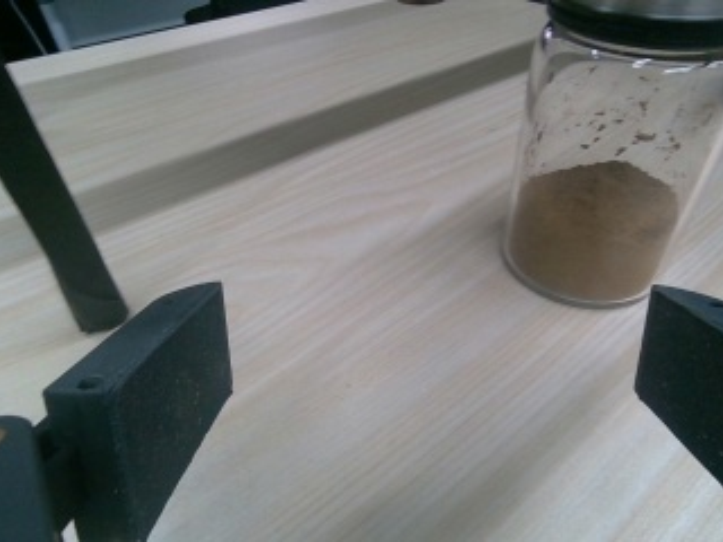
Of the spot at pixel [500, 312] and the spot at pixel [116, 459], nearest the camera position is the spot at pixel [116, 459].
Of the spot at pixel [405, 409] and the spot at pixel [292, 220], nearest the camera position is the spot at pixel [405, 409].
Of the spot at pixel [3, 301] and the spot at pixel [57, 77], nearest the camera position is the spot at pixel [3, 301].
The camera is separated from the spot at pixel [118, 84] by 40.5 cm.
Taking depth into account, the spot at pixel [118, 84] and the spot at pixel [500, 312] are 36.6 cm apart.
